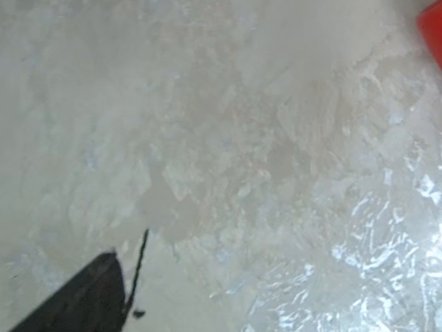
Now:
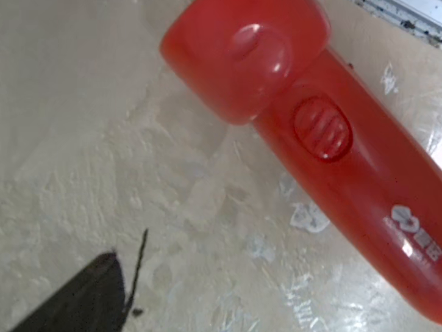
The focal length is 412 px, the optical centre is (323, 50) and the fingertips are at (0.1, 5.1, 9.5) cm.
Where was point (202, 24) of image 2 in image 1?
out of view
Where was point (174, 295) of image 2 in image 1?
[358, 210]
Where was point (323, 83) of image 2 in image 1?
out of view
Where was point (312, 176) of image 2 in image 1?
out of view
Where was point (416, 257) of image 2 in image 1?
out of view
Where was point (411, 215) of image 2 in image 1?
out of view
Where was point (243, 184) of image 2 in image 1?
[426, 137]
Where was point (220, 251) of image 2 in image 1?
[399, 184]
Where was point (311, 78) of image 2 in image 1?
out of view
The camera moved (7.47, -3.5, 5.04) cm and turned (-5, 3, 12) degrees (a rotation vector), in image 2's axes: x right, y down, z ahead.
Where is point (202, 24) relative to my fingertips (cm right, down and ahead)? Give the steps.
In image 1: out of view, so can't triangulate
Depth ≈ 11.2 cm
Right of the camera = (x − centre x) × depth / focal length = (202 − 323) × 11.2 / 412 = -3.3 cm
Down from the camera = (y − centre y) × depth / focal length = (24 − 50) × 11.2 / 412 = -0.7 cm
Offset = (right, down, depth) − fingertips = (-3.3, -0.7, 11.2) − (0.1, 5.1, 9.5) = (-3.4, -5.8, 1.7) cm
Is that point where the fingertips would close? no
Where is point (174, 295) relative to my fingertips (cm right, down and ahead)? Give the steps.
In image 1: (358, 210)
Lens distortion: small
Without the rotation = (358, 210) rotated by (5, -3, -12) degrees = (364, 161)
Disparity in x = 364 − 174 = 190 px
Pixels from centre = 364 − 323 = 41 px
Depth = (focal length × move right − pixels from centre × move ahead) / disparity = (412 × 7.47 − 41 × 5.04) / 190 = (3077.64 − 206.64) / 190 = 2871 / 190 = 15.1 cm
Right of the camera ≈ -5.5 cm
Down from the camera ≈ 8.4 cm
Offset = (right, down, depth) − fingertips = (-5.5, 8.4, 15.1) − (0.1, 5.1, 9.5) = (-5.6, 3.3, 5.6) cm
Is that point where the fingertips would close? no
